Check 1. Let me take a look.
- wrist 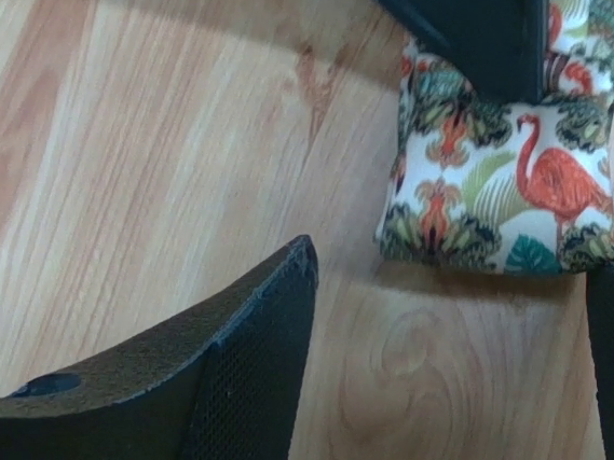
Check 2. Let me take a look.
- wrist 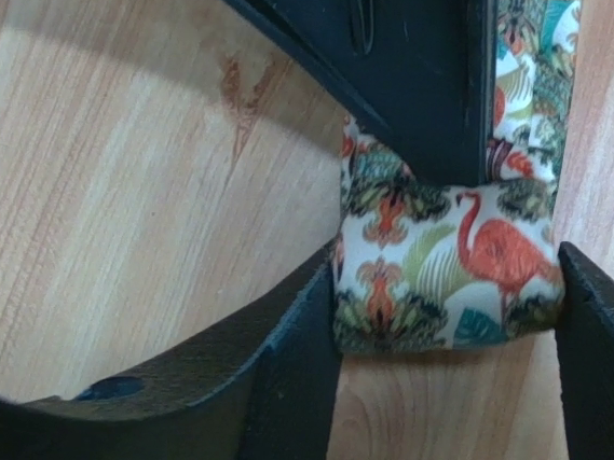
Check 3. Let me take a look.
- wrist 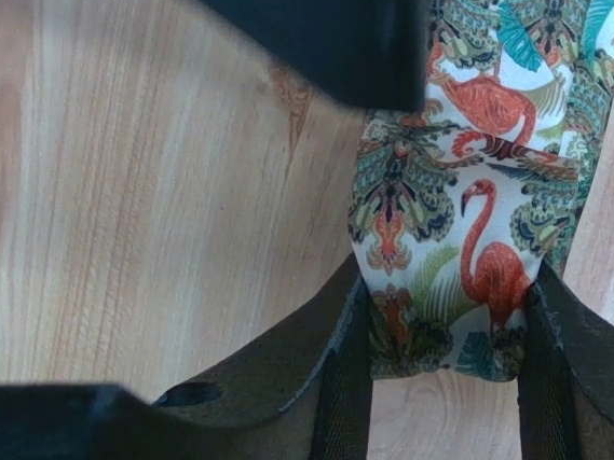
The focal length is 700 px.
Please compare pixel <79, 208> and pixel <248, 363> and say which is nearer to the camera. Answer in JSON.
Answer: {"estimate": "pixel <248, 363>"}
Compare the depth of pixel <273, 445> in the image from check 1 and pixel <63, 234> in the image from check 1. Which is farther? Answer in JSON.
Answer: {"estimate": "pixel <63, 234> in the image from check 1"}
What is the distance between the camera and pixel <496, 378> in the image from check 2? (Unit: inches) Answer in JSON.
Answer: {"estimate_in": 6.0}
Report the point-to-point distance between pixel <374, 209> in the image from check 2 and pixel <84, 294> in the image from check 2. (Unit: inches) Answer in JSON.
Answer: {"estimate_in": 2.7}
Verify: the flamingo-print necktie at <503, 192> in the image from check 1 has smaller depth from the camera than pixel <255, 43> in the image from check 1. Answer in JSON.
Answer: {"estimate": true}
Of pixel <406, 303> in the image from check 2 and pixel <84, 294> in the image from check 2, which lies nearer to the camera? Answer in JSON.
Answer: {"estimate": "pixel <406, 303> in the image from check 2"}
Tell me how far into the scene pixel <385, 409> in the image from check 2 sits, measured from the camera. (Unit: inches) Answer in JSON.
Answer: {"estimate_in": 6.0}
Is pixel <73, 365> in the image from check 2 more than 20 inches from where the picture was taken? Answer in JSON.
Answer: {"estimate": false}
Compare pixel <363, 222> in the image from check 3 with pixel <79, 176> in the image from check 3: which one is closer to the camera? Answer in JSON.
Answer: {"estimate": "pixel <363, 222> in the image from check 3"}
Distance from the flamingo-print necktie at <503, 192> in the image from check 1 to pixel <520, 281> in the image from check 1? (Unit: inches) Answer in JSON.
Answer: {"estimate_in": 1.1}
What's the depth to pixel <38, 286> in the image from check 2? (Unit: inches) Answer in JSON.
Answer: {"estimate_in": 6.3}
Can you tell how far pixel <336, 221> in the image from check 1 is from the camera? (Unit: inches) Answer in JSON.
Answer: {"estimate_in": 6.3}
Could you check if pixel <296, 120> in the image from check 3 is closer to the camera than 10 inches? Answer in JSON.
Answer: {"estimate": true}
